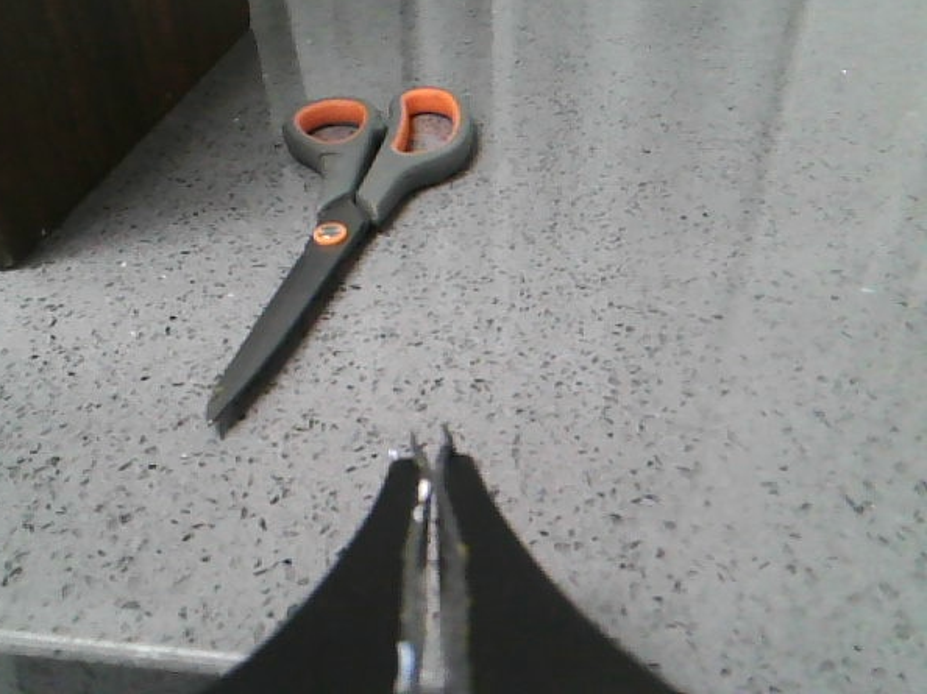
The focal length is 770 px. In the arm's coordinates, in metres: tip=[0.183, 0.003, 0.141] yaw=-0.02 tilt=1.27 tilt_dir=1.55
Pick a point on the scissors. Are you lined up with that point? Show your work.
Scissors: pixel (347, 222)
Where the gripper would land, going straight down: (444, 666)
Gap right in the image ≈ -0.030 m
Gap up in the image ≈ 0.155 m
Image right, in the arm's axes = (cos(yaw), sin(yaw)) = (cos(-0.02), sin(-0.02)) = (1.000, -0.020)
Image up, in the arm's axes = (-sin(yaw), cos(yaw)) = (0.020, 1.000)
Move = gap right × image right + gap up × image up = -0.030 × (1.000, -0.020) + 0.155 × (0.020, 1.000) = (-0.027, 0.156) m
New position = tip + move = (0.183, 0.003) + (-0.027, 0.156) = (0.156, 0.159) m
Distance to move = √((-0.027)² + 0.156²) = 0.158 m
Lined up (within 0.02 m)? 0.158 ≥ 0.02, so no
